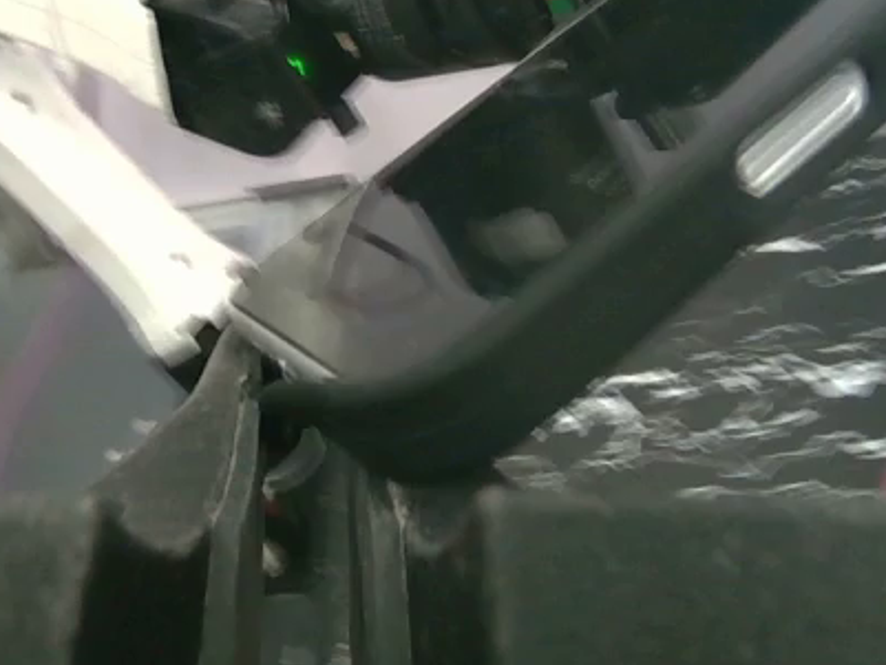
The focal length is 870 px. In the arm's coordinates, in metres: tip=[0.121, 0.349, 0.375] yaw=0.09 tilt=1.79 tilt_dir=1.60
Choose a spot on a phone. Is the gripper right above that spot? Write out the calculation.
Phone: pixel (389, 359)
Going straight down, the gripper lands: below the image
Offset right in the image ≈ 0.019 m
Offset up in the image ≈ -0.050 m, after correcting for the viewing angle (in raw pixels, the point is above the landing spot)
Image right, in the arm's axes = (cos(yaw), sin(yaw)) = (cos(0.09), sin(0.09)) = (0.996, 0.090)
Image up, in the arm's axes = (-sin(yaw), cos(yaw)) = (-0.090, 0.996)
Move = offset right × image right + offset up × image up = 0.019 × (0.996, 0.090) + (-0.050) × (-0.090, 0.996) = (0.023, -0.048) m
Goal = tip + move = (0.121, 0.349) + (0.023, -0.048) = (0.144, 0.301) m
Distance to move = √(0.023² + (-0.048)²) = 0.053 m
Lined up (within 0.02 m)? 0.053 ≥ 0.02, so no
